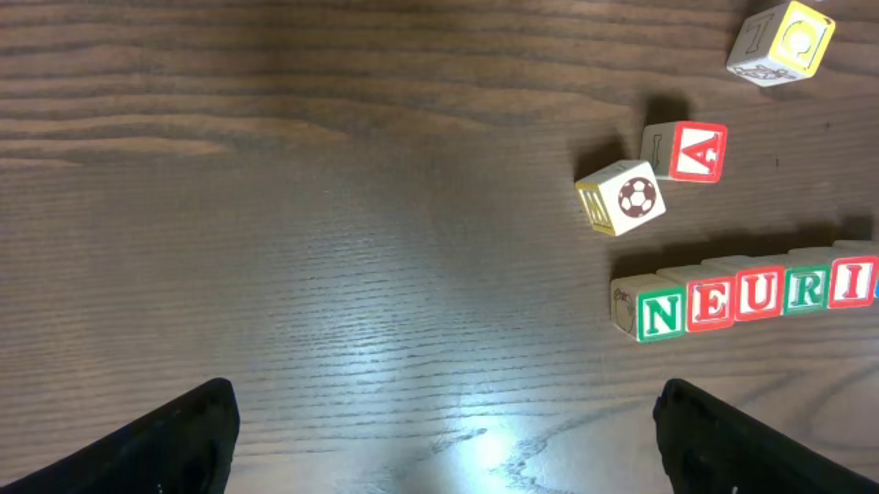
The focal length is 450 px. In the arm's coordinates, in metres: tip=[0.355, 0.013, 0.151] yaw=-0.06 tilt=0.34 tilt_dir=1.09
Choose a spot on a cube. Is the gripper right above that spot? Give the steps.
Cube: pixel (783, 41)
Going straight down, the gripper lands at: (400, 266)
Offset right in the picture ≈ 0.194 m
Offset up in the picture ≈ 0.121 m
Picture right, in the arm's axes = (cos(yaw), sin(yaw)) = (cos(-0.06), sin(-0.06)) = (0.998, -0.060)
Picture up, in the arm's axes = (-sin(yaw), cos(yaw)) = (0.060, 0.998)
Move = offset right × picture right + offset up × picture up = 0.194 × (0.998, -0.060) + 0.121 × (0.060, 0.998) = (0.201, 0.109) m
New position = tip + move = (0.355, 0.013) + (0.201, 0.109) = (0.556, 0.122) m
Distance to move = √(0.201² + 0.109²) = 0.229 m
Lined up (within 0.02 m)? 0.229 ≥ 0.02, so no
